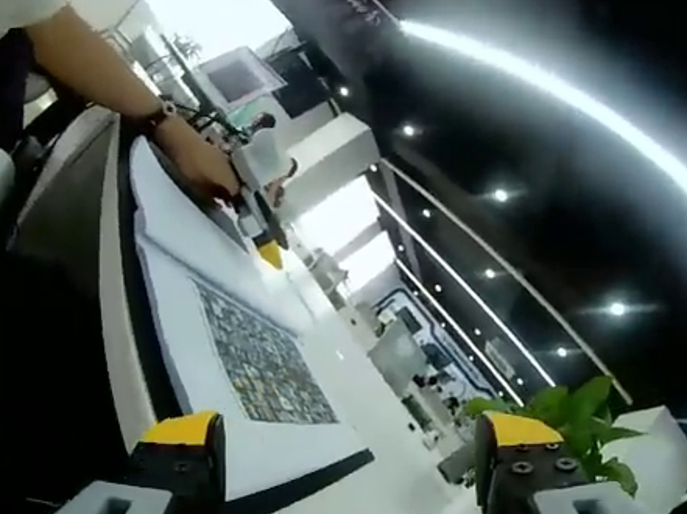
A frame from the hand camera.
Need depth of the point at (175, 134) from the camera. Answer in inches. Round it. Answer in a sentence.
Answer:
The point at (175, 134) appears at a camera distance of 15 inches.
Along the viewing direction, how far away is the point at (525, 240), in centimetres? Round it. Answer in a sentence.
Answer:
The point at (525, 240) sits 343 centimetres from the camera.
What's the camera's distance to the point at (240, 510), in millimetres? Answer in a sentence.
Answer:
The distance from the camera to the point at (240, 510) is 114 millimetres.
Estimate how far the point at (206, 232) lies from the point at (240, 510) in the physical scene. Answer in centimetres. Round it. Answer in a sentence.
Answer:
The vector from the point at (240, 510) to the point at (206, 232) has a length of 33 centimetres.
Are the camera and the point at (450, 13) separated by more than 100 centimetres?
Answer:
yes
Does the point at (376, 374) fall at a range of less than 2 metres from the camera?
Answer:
yes
